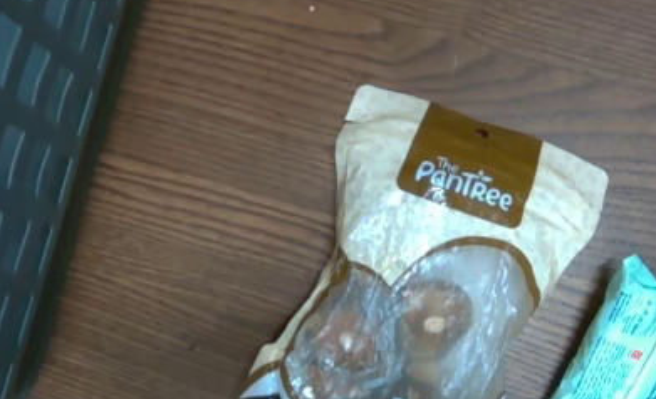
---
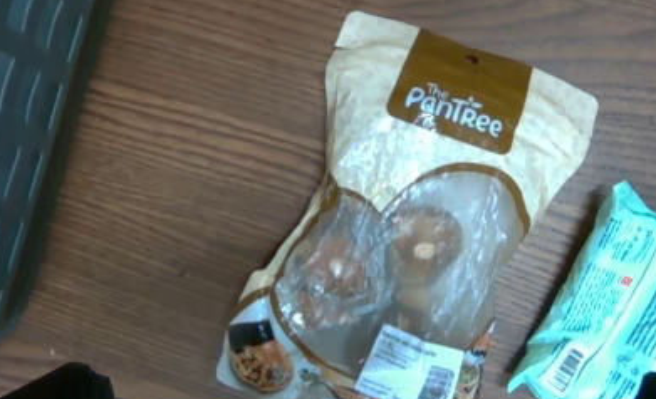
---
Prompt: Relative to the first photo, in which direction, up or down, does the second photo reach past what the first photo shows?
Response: down

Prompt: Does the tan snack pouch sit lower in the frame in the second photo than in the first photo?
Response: no

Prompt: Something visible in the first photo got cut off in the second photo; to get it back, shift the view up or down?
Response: up

